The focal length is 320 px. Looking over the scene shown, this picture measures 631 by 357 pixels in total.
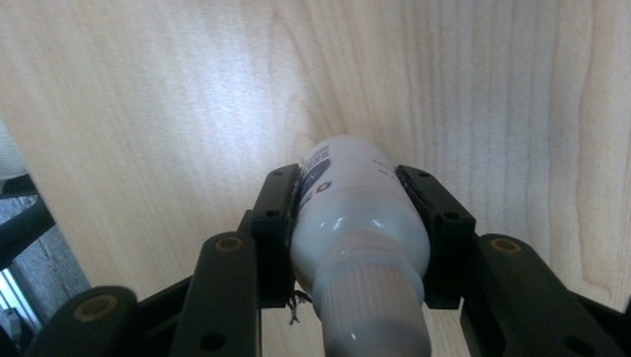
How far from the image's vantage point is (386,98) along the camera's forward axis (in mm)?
130

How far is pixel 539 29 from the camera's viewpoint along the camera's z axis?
11.9cm

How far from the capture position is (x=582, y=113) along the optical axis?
0.424ft

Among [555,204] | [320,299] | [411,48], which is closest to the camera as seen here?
[320,299]

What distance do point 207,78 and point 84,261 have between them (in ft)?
0.37

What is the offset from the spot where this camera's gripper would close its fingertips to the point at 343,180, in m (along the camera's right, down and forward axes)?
(-0.002, -0.006, -0.032)

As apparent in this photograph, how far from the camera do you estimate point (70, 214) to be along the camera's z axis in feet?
0.50

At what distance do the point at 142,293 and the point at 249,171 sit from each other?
3.57 inches

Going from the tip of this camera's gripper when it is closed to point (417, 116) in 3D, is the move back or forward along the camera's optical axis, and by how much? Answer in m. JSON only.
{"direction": "forward", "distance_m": 0.019}

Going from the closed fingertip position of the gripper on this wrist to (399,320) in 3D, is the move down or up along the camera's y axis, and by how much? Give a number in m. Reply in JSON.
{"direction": "down", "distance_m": 0.018}

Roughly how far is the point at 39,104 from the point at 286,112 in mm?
104

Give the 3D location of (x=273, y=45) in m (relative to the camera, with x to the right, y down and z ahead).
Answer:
(-0.016, -0.051, 0.124)

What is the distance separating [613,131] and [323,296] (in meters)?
0.14

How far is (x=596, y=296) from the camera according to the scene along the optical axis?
6.30 inches

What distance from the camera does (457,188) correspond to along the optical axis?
0.465 feet

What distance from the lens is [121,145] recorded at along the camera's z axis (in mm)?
139

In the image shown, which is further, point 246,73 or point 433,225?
point 246,73

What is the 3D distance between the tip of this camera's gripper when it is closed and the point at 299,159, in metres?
0.03

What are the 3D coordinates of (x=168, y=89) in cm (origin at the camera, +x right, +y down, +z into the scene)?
(-5.9, -3.6, 13.1)

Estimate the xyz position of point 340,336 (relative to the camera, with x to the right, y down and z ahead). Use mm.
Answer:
(4, 27, 55)

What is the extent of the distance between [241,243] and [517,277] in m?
0.06

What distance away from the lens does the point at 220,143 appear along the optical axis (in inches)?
5.44

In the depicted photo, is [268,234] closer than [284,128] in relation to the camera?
Yes

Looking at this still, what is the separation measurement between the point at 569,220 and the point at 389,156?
8.9 cm

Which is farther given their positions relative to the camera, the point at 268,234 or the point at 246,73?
the point at 246,73

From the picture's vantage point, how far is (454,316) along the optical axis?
0.546 feet

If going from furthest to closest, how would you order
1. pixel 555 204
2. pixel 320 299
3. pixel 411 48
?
pixel 555 204 > pixel 411 48 > pixel 320 299
